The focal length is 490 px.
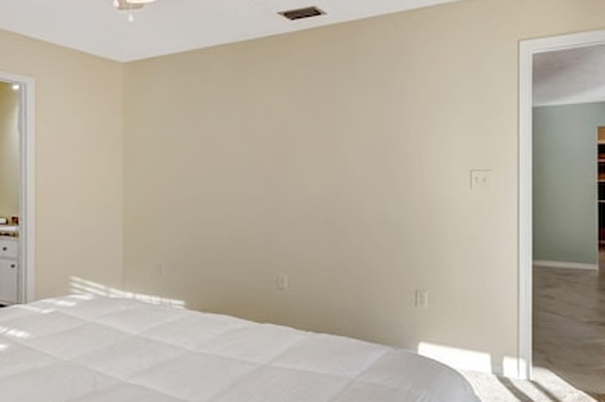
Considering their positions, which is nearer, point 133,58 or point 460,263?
point 460,263

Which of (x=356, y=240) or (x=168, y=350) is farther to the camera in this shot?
(x=356, y=240)

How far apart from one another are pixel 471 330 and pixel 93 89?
398 centimetres

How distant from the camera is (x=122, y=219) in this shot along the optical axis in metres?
5.04

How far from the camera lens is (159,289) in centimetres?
478

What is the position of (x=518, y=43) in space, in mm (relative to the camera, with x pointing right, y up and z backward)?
(1412, 1034, -3232)

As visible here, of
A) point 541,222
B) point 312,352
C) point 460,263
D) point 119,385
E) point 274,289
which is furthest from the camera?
point 541,222

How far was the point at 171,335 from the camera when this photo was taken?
202cm

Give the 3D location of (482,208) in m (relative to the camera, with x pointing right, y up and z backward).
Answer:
(1.21, -0.05, -3.36)

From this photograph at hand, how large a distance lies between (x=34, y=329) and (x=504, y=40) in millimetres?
3190

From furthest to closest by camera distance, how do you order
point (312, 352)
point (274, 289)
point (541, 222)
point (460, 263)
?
point (541, 222)
point (274, 289)
point (460, 263)
point (312, 352)

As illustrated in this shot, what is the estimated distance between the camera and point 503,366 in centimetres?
329

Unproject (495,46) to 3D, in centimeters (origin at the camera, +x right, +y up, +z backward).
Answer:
(129, 103, -330)

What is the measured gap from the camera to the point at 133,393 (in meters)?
1.47

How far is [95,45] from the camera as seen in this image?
438cm

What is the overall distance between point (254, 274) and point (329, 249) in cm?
76

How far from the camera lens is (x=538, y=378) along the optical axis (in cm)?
322

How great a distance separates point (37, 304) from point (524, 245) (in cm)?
289

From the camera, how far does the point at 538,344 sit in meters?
3.90

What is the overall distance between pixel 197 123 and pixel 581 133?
20.2 feet

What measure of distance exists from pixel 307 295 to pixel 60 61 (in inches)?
121

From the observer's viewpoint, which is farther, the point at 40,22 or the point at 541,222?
the point at 541,222

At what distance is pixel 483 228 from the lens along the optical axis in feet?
11.0
